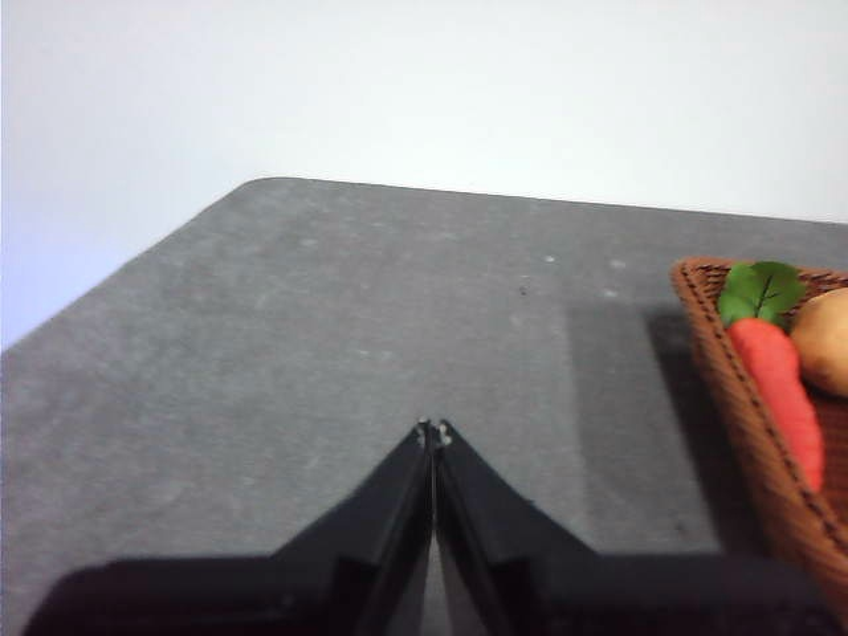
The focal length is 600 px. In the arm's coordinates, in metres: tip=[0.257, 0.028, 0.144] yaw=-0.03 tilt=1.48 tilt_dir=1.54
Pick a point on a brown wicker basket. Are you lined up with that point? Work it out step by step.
Brown wicker basket: at (802, 520)
Where the gripper would land, going straight down: below the picture
Offset right in the picture: about 0.139 m
Offset up in the picture: about 0.057 m
Picture right, in the arm's axes = (cos(yaw), sin(yaw)) = (cos(-0.03), sin(-0.03)) = (1.000, -0.030)
Picture up, in the arm's axes = (-sin(yaw), cos(yaw)) = (0.030, 1.000)
Move = offset right * picture right + offset up * picture up = 0.139 * (1.000, -0.030) + 0.057 * (0.030, 1.000) = (0.141, 0.053) m
Goal = tip + move = (0.257, 0.028) + (0.141, 0.053) = (0.398, 0.081) m
Length of the move = sqrt(0.141^2 + 0.053^2) = 0.151 m
Lined up (within 0.02 m)? 0.151 >= 0.02, so no
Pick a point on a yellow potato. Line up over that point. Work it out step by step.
Yellow potato: at (819, 330)
Where the gripper would land, going straight down: below the picture
Offset right in the picture: about 0.237 m
Offset up in the picture: about 0.216 m
Picture right, in the arm's axes = (cos(yaw), sin(yaw)) = (cos(-0.03), sin(-0.03)) = (1.000, -0.030)
Picture up, in the arm's axes = (-sin(yaw), cos(yaw)) = (0.030, 1.000)
Move = offset right * picture right + offset up * picture up = 0.237 * (1.000, -0.030) + 0.216 * (0.030, 1.000) = (0.243, 0.209) m
Goal = tip + move = (0.257, 0.028) + (0.243, 0.209) = (0.500, 0.237) m
Length of the move = sqrt(0.243^2 + 0.209^2) = 0.321 m
Lined up to begin with (within 0.02 m)? 0.321 >= 0.02, so no
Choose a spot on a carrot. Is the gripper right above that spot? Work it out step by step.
Carrot: at (766, 350)
Where the gripper would land, going straight down: below the picture
Offset right in the picture: about 0.203 m
Offset up in the picture: about 0.206 m
Picture right, in the arm's axes = (cos(yaw), sin(yaw)) = (cos(-0.03), sin(-0.03)) = (1.000, -0.030)
Picture up, in the arm's axes = (-sin(yaw), cos(yaw)) = (0.030, 1.000)
Move = offset right * picture right + offset up * picture up = 0.203 * (1.000, -0.030) + 0.206 * (0.030, 1.000) = (0.209, 0.200) m
Goal = tip + move = (0.257, 0.028) + (0.209, 0.200) = (0.466, 0.228) m
Length of the move = sqrt(0.209^2 + 0.200^2) = 0.289 m
Lined up (within 0.02 m)? 0.289 >= 0.02, so no
